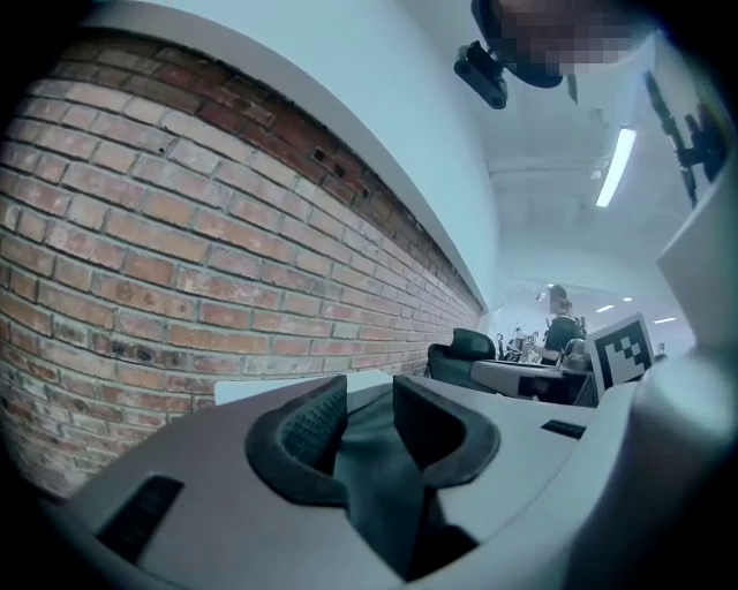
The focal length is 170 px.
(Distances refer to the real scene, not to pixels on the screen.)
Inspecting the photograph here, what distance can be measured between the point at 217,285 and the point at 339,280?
0.330 metres

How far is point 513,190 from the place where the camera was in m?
1.863

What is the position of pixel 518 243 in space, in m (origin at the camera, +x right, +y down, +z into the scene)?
(2.708, -0.875, 2.544)

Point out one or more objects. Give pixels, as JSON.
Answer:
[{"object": "person", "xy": [559, 328]}, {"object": "dark strap", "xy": [386, 485]}]

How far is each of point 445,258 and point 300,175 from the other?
3.372 ft

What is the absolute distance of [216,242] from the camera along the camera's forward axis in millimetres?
287

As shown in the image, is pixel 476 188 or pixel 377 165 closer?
pixel 377 165

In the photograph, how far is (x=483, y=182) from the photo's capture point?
4.454 ft

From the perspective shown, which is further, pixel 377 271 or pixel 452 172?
pixel 452 172

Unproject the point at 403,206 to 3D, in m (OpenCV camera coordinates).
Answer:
(0.147, -0.372, 0.710)

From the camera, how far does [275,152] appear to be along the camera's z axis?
1.075ft

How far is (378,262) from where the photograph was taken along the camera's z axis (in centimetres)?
65.3

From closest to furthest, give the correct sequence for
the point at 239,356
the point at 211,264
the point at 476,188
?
the point at 211,264 → the point at 239,356 → the point at 476,188

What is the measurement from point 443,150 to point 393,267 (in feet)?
2.064

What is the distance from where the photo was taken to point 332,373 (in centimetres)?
56.8

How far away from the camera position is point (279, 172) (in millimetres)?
349

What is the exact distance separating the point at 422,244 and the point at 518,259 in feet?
9.738

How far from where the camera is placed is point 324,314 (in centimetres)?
51.5
